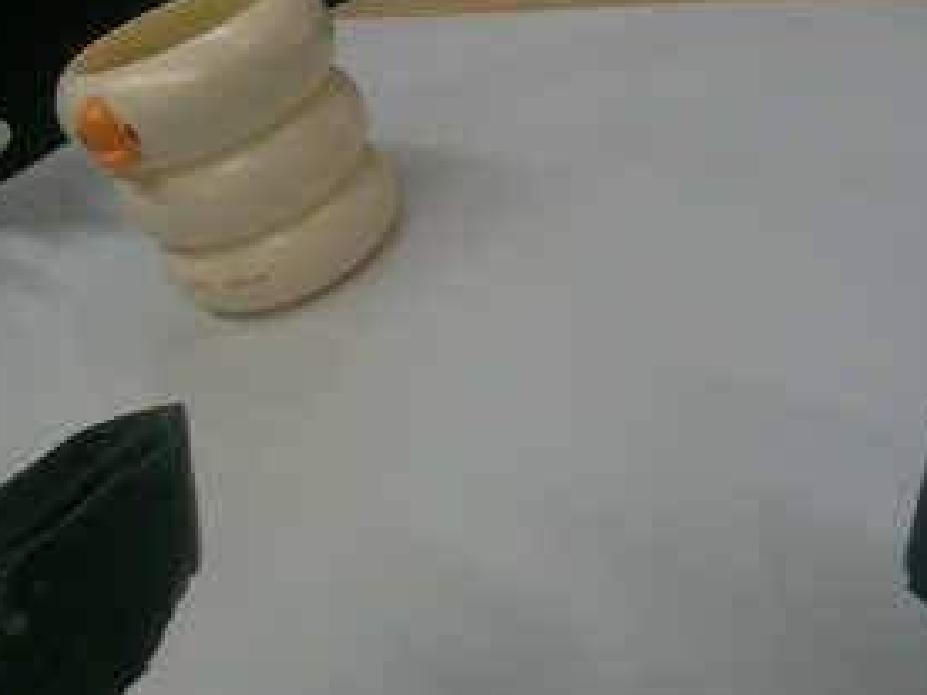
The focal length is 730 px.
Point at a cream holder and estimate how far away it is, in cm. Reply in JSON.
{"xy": [213, 112], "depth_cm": 23.1}
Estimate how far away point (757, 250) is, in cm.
23.1
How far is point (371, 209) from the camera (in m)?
0.285
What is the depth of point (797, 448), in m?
0.175
